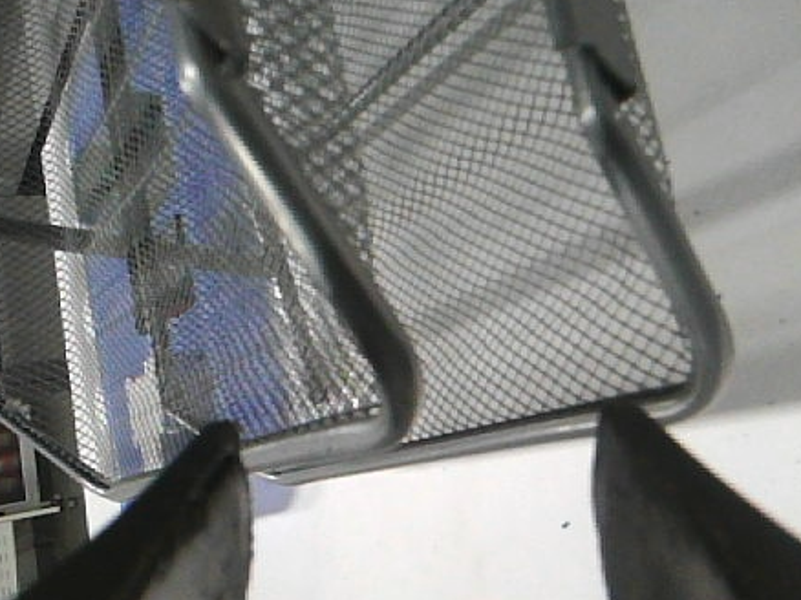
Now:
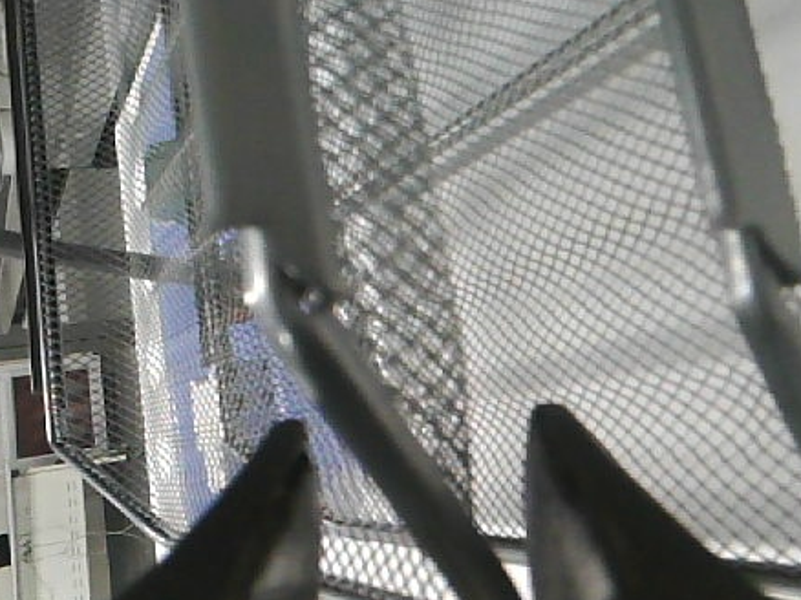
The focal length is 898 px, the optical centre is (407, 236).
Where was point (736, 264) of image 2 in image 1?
[579, 83]
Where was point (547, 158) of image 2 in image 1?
[450, 109]
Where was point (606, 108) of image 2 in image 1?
[498, 57]
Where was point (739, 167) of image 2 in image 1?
[580, 7]
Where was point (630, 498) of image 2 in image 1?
on the gripper
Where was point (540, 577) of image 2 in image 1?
on the gripper
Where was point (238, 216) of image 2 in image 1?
out of view
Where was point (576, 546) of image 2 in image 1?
on the gripper
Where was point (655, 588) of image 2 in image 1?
on the gripper
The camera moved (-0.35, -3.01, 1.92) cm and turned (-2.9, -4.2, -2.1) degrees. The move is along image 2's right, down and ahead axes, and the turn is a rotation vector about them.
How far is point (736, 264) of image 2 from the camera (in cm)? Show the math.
In image 1: (579, 83)
Lens distortion: small
Without the rotation = (579, 83) rotated by (2.9, 4.2, 2.1) degrees = (657, 41)
Disparity in y = 41 - 264 = -223 px
Pixels from centre = 41 - 236 = -195 px
Depth = (focal length * move down - pixels from centre * move ahead) / disparity = (898 * (-3.01) - (-195) * 1.92) / (-223) = (-2702.98 - (-374.4)) / (-223) = -2328.58 / (-223) = 10.4 cm
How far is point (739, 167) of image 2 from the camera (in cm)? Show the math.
In image 1: (580, 7)
Lens distortion: small
Without the rotation = (580, 7) rotated by (2.9, 4.2, 2.1) degrees = (662, -39)
Disparity in y = -39 - 167 = -206 px
Pixels from centre = -39 - 236 = -275 px
Depth = (focal length * move down - pixels from centre * move ahead) / disparity = (898 * (-3.01) - (-275) * 1.92) / (-206) = (-2702.98 - (-528)) / (-206) = -2174.98 / (-206) = 10.6 cm
